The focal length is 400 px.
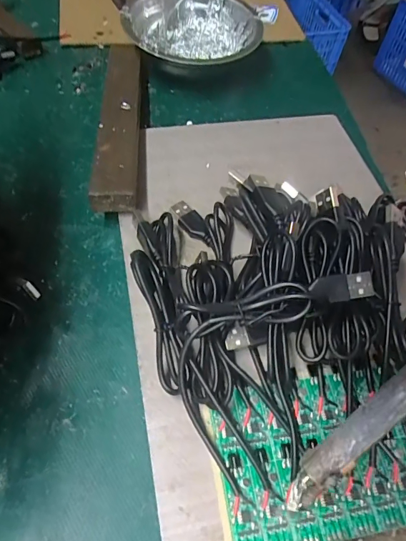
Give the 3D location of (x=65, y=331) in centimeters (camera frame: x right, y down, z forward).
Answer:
(-8.1, 3.6, 23.6)

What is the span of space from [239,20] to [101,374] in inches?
13.12

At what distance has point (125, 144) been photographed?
0.29 metres

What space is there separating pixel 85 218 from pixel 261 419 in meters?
0.18

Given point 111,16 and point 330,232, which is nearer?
point 330,232

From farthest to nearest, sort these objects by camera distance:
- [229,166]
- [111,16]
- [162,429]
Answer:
[111,16], [229,166], [162,429]

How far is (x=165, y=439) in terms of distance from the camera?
0.657 ft

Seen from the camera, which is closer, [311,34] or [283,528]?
[283,528]

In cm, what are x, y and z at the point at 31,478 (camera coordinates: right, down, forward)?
(-8.3, 10.1, 19.3)

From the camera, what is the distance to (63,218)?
281 mm

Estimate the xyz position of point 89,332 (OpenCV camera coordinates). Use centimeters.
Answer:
(-6.7, 3.7, 23.8)

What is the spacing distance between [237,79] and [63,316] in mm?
264

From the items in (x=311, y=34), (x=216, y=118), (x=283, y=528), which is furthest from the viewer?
(x=311, y=34)

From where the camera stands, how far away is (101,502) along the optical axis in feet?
0.62

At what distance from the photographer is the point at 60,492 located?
7.51 inches

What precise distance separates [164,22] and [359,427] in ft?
1.27

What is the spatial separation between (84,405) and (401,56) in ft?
3.65

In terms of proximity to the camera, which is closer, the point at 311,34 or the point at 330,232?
the point at 330,232

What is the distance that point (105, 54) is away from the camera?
0.38 m

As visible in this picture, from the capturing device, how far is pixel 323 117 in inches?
13.56

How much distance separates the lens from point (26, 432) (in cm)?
20.4

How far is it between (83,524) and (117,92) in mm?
299

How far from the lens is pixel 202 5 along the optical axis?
1.245 feet
